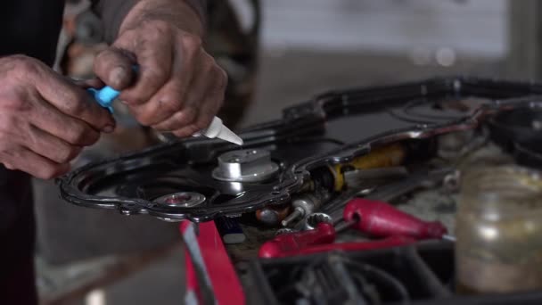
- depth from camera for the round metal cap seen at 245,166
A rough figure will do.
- 1.3m
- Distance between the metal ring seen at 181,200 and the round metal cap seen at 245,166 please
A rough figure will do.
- 0.1m
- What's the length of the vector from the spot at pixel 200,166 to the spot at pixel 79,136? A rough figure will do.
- 0.2m
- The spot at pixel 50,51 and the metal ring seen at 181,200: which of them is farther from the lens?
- the spot at pixel 50,51
